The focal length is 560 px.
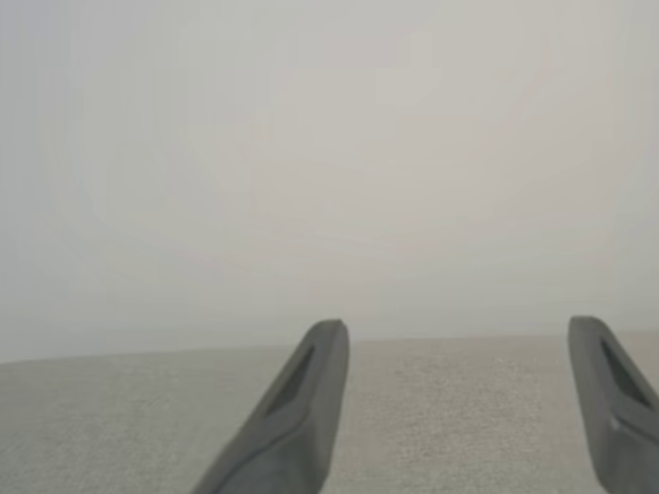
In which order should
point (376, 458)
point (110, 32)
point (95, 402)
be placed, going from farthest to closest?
point (110, 32)
point (95, 402)
point (376, 458)

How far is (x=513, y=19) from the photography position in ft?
1.69

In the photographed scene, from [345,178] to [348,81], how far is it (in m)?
0.10

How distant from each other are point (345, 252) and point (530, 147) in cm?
23.0

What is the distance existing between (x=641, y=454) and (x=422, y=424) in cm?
28.5

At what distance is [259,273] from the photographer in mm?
633

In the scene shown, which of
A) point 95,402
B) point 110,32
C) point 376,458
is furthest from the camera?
point 110,32

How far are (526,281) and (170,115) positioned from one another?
415 millimetres

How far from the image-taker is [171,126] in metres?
0.57

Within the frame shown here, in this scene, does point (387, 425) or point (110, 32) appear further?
point (110, 32)

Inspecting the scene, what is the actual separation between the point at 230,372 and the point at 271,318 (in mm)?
226

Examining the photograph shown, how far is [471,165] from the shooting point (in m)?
0.58

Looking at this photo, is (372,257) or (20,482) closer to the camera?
(20,482)

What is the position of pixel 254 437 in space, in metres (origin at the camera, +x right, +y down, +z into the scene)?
(-0.010, 0.027, 0.083)

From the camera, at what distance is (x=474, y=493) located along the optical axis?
0.28 m

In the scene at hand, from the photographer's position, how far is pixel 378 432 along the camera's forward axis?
33.6 centimetres

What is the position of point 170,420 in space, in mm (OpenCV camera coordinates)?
(-94, 107, 375)

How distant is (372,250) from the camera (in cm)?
61.9

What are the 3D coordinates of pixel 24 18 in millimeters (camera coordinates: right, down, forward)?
(-254, -195, 535)

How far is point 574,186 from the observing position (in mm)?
583

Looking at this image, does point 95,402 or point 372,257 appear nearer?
point 95,402

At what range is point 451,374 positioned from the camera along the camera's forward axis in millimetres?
394

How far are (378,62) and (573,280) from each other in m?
0.34
